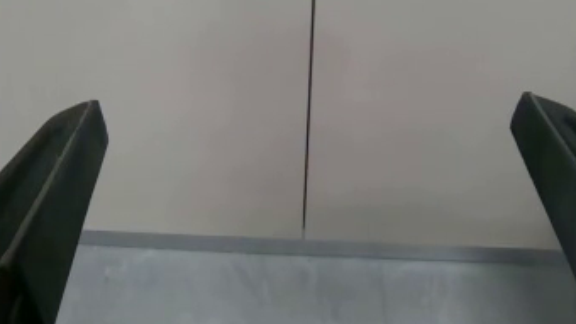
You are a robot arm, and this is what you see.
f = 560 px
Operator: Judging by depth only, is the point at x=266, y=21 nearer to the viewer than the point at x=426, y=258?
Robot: yes
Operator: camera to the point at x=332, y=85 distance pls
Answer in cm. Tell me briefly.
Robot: The point at x=332, y=85 is at a depth of 57.1 cm.
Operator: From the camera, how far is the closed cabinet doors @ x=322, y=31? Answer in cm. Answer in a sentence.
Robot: Measured from the camera, the closed cabinet doors @ x=322, y=31 are 52.5 cm away.
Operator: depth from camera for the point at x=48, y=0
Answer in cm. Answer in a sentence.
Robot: The range from the camera to the point at x=48, y=0 is 51.0 cm.
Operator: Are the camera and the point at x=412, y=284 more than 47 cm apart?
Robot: yes
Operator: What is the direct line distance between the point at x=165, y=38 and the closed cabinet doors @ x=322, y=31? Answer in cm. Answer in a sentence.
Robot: In the real scene, the point at x=165, y=38 and the closed cabinet doors @ x=322, y=31 are separated by 15.4 cm, point to point.
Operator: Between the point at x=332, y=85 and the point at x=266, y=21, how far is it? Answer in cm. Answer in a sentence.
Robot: A straight line from the point at x=266, y=21 to the point at x=332, y=85 would be 10.0 cm long.
